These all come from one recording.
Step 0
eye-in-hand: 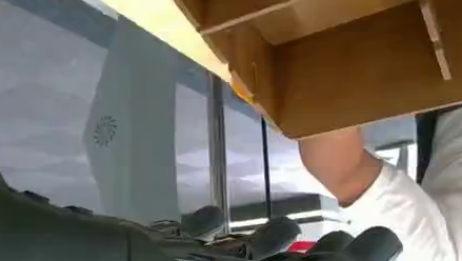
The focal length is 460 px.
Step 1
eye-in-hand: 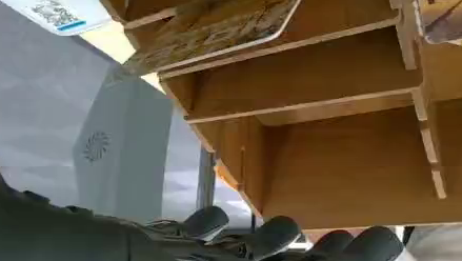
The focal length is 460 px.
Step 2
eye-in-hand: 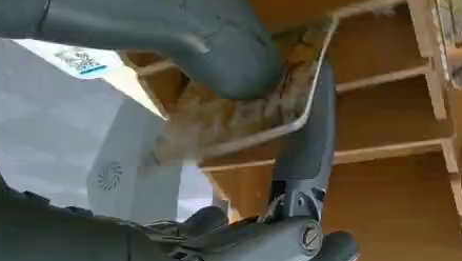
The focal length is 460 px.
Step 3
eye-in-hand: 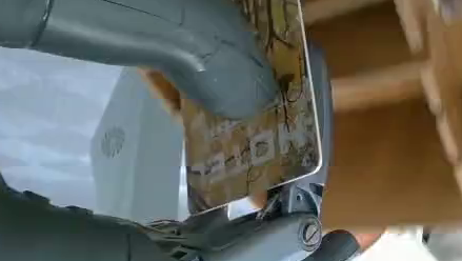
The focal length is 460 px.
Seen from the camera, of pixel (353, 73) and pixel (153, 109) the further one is pixel (153, 109).
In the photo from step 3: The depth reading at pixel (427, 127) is 8.6 inches.
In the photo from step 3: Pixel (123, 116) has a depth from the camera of 54.4 inches.
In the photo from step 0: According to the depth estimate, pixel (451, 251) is 30.2 inches from the camera.
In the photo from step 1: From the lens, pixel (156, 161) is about 55.9 inches away.
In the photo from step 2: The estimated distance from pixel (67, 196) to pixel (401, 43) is 138.7 inches.
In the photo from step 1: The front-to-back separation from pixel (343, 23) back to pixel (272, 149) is 4.3 inches.
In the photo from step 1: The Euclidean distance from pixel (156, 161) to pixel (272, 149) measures 46.7 inches.
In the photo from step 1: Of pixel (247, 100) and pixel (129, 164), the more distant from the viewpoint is pixel (129, 164).
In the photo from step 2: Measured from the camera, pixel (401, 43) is 5.6 inches away.
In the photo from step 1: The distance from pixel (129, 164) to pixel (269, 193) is 44.1 inches.
